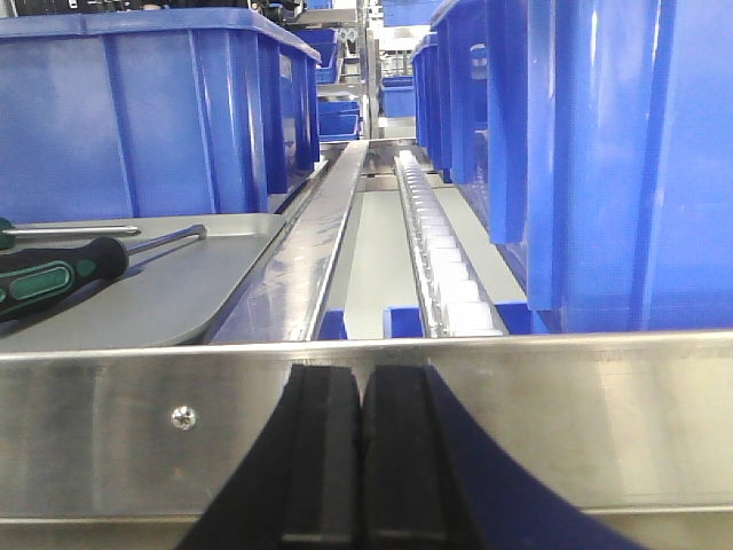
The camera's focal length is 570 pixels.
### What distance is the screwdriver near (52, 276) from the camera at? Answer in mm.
About 278 millimeters.

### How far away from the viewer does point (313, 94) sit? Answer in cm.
I'd say 88.0 centimeters.

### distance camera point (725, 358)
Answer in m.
0.185 meters from the camera.

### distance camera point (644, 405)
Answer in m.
Close to 0.186 meters.

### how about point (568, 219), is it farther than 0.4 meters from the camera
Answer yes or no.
no

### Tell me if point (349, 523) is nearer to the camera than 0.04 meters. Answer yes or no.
no

